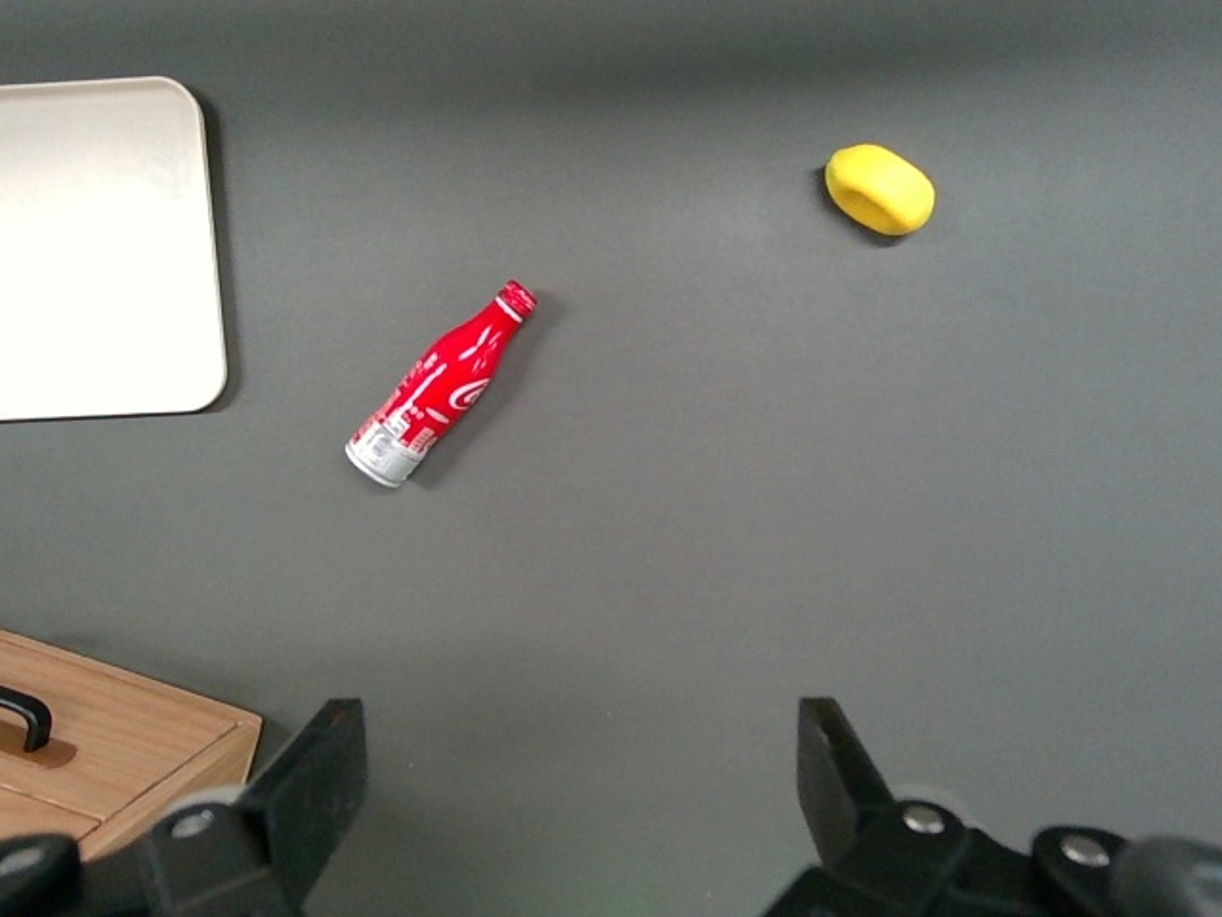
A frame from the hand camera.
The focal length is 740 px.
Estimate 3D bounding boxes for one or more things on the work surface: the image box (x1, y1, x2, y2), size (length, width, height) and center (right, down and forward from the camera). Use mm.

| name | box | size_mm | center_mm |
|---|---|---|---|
| yellow lemon | [825, 143, 936, 237] | [81, 49, 49] | [199, -201, 554] |
| red bottle | [346, 281, 537, 487] | [185, 51, 51] | [-125, -59, 581] |

